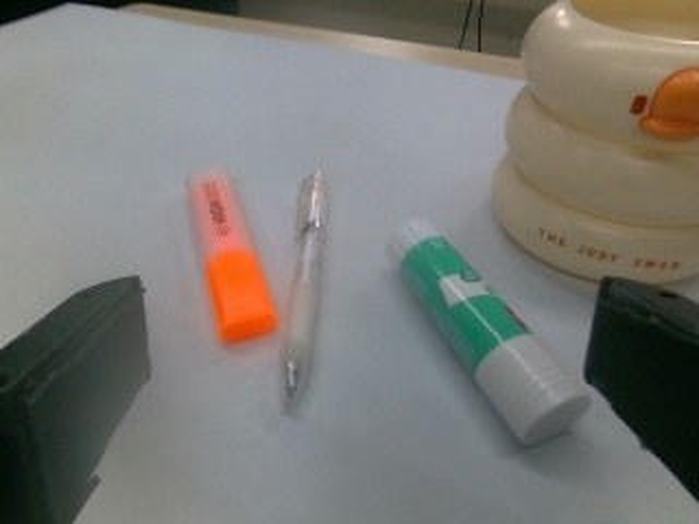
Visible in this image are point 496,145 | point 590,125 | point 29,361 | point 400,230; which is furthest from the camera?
point 496,145

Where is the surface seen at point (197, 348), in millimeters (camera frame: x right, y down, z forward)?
(-61, 35, 187)

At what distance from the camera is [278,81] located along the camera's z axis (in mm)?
379

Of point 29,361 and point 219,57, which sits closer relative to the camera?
point 29,361

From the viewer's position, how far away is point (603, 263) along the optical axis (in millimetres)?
197

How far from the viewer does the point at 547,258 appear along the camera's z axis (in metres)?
0.212

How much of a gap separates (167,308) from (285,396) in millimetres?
70

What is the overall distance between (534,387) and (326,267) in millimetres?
105

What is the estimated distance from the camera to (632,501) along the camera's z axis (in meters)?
0.146

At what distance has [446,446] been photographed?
6.22 inches

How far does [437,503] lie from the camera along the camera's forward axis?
14.5 cm

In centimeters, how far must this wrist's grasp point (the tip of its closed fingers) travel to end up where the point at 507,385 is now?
7.2

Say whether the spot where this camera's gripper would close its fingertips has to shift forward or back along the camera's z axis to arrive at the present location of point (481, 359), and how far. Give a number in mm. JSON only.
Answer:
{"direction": "forward", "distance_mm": 50}

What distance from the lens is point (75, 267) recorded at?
0.222m

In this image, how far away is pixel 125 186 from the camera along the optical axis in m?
0.273

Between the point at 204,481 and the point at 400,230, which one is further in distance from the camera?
the point at 400,230

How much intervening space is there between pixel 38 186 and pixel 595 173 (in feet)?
0.967

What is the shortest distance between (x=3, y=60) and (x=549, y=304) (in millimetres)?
528

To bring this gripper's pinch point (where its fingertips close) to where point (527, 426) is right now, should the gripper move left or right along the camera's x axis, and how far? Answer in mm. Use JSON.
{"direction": "right", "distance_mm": 52}

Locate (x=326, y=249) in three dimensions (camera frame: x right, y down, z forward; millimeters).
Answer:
(-11, -6, 230)

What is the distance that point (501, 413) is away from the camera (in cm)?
15.9

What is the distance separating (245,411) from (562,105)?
158mm

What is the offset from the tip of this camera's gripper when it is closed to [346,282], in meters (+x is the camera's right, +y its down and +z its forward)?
(-0.004, 0.003, 0.101)

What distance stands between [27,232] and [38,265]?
32 millimetres

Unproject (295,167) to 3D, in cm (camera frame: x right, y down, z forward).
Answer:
(-3.3, -5.7, 28.5)

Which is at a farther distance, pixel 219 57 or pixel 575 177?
pixel 219 57

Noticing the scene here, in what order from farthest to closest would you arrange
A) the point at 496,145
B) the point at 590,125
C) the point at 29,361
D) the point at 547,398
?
1. the point at 496,145
2. the point at 590,125
3. the point at 547,398
4. the point at 29,361
